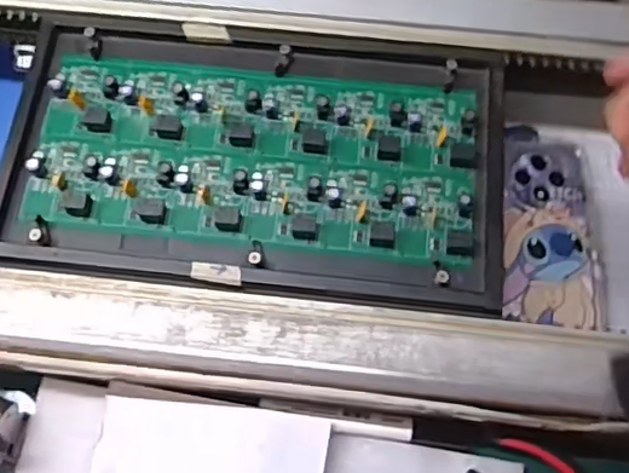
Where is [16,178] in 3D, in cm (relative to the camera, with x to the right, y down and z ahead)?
(-19.9, -3.9, 45.8)

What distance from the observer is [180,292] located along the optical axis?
16.83 inches

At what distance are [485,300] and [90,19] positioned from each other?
35.3 cm

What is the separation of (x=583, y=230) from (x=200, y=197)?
0.956ft

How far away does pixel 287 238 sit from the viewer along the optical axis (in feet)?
1.464

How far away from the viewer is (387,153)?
46.3 cm

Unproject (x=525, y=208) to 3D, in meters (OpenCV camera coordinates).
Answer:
(0.162, -0.021, 0.533)

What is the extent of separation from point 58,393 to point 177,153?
0.179m

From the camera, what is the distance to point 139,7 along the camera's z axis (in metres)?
0.534

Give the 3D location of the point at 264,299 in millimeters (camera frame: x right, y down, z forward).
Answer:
(-31, 39, 424)

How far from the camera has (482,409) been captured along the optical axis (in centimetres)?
40.5

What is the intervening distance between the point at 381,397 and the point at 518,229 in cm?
19.1

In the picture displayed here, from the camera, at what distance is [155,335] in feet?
1.347

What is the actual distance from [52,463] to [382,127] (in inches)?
12.19

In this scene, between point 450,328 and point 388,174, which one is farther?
point 388,174

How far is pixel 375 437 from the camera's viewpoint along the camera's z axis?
0.439 metres

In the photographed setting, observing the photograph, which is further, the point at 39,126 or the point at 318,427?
the point at 39,126

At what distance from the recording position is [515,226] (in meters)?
0.523

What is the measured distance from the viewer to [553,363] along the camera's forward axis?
40.2cm

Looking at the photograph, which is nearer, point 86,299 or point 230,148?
point 86,299

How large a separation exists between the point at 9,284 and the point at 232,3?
0.875ft
